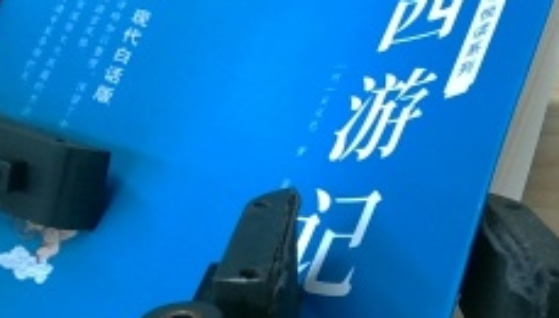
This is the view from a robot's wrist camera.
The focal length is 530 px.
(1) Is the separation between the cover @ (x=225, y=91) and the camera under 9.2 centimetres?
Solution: no
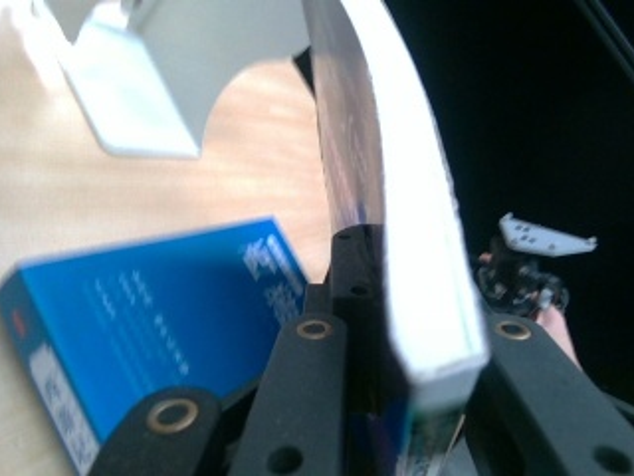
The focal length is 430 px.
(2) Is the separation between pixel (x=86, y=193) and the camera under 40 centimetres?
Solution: yes
